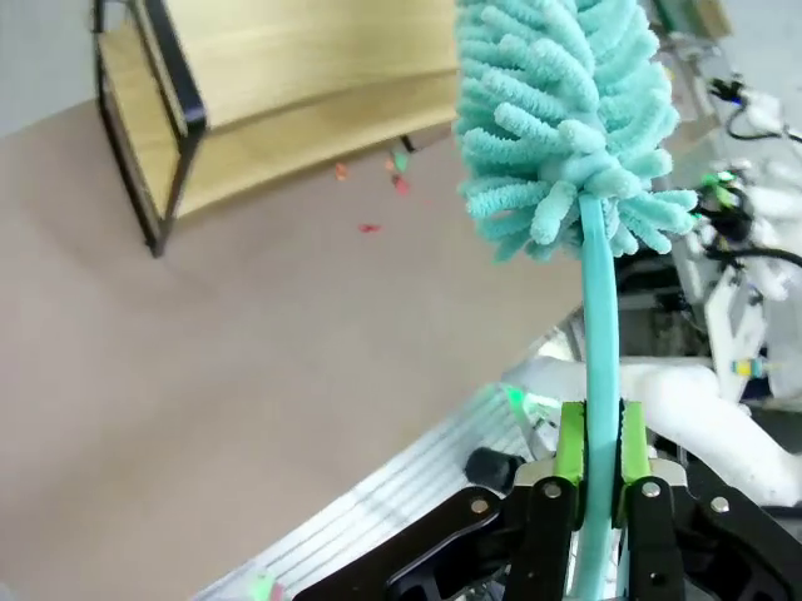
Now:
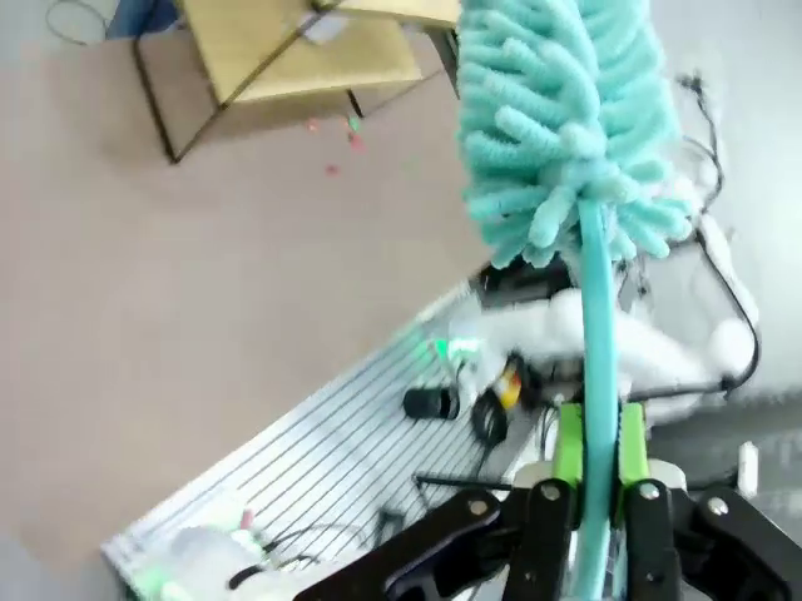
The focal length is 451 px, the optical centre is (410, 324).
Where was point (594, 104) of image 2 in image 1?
moved
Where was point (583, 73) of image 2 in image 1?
moved
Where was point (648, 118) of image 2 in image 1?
moved
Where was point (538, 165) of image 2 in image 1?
moved
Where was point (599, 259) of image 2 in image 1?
moved
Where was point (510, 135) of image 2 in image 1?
moved
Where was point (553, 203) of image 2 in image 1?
moved
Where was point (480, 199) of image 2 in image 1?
moved
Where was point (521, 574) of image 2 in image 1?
on the gripper
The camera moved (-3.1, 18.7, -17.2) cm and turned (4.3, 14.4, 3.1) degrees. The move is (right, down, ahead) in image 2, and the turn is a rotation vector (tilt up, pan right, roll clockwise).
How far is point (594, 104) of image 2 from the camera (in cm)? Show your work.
Match in image 1: it moved, so can't triangulate
Estimated depth ~ 12.9 cm
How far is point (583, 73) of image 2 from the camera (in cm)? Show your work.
Match in image 1: it moved, so can't triangulate
Estimated depth ~ 12.6 cm
